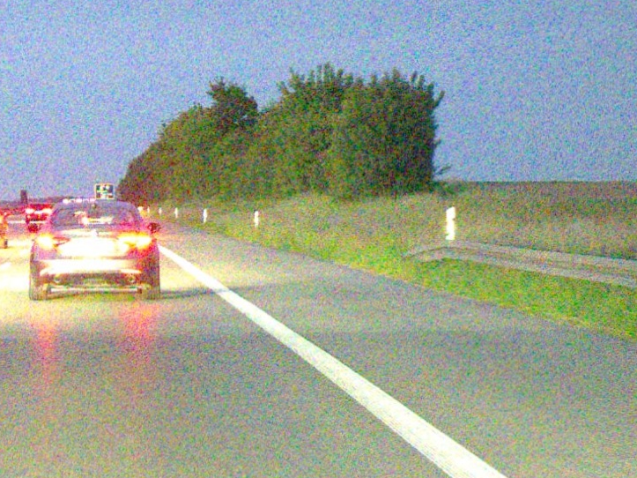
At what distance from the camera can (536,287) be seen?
140 ft

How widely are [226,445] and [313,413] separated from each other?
2.86m

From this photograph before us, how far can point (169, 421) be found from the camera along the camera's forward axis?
2072cm

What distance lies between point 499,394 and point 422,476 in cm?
666

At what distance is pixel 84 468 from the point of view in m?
17.2

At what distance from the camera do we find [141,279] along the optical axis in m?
41.4

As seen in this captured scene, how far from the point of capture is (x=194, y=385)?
79.9ft

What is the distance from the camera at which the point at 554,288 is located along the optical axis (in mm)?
40702

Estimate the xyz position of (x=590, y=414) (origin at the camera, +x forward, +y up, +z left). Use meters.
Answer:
(21.05, -1.21, -1.87)

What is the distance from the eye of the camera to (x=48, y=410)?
21713 mm

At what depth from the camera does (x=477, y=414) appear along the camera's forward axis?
833 inches

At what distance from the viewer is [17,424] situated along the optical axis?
20292 millimetres

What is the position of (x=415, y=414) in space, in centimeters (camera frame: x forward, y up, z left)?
(2121, -122, -68)

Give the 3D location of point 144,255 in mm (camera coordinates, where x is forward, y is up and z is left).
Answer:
(41386, -222, 2392)
